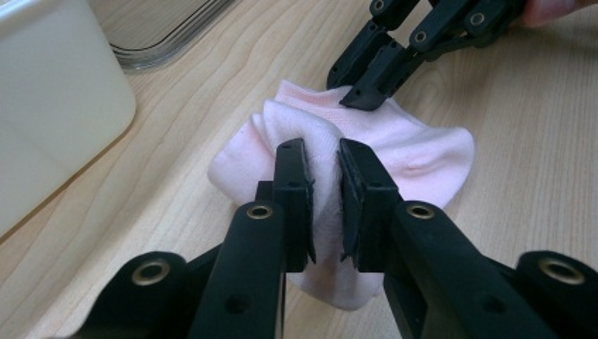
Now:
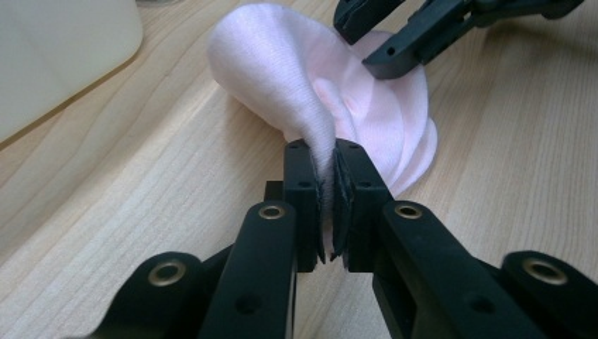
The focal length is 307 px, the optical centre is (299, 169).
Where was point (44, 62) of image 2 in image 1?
[43, 154]
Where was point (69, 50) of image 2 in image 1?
[66, 138]
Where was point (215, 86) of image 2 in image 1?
[205, 150]
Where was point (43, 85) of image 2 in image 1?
[44, 173]
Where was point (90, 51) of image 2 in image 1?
[86, 134]
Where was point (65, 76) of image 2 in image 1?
[65, 160]
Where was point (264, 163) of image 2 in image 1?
hidden
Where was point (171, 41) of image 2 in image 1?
[163, 107]
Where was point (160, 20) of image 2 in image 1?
[152, 86]
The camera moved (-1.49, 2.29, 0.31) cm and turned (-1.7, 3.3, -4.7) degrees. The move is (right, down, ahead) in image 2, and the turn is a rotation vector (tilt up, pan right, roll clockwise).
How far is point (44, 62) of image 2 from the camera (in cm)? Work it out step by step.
Match in image 1: (43, 154)
Lens distortion: small
Without the rotation = (43, 154) rotated by (1.7, -3.3, 4.7) degrees = (13, 121)
Parallax in y = 121 - 62 = 59 px
Pixels from centre = 121 - 169 = -48 px
Depth = (focal length · move down - pixels from centre · move ahead) / parallax = (307 · 2.29 - (-48) · 0.31) / 59 = (703.03 - (-14.88)) / 59 = 717.91 / 59 = 12.2 cm
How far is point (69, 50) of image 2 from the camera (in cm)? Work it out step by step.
Match in image 1: (66, 138)
Lens distortion: small
Without the rotation = (66, 138) rotated by (1.7, -3.3, 4.7) degrees = (40, 106)
Parallax in y = 106 - 50 = 56 px
Pixels from centre = 106 - 169 = -63 px
Depth = (focal length · move down - pixels from centre · move ahead) / parallax = (307 · 2.29 - (-63) · 0.31) / 56 = (703.03 - (-19.53)) / 56 = 722.56 / 56 = 12.9 cm
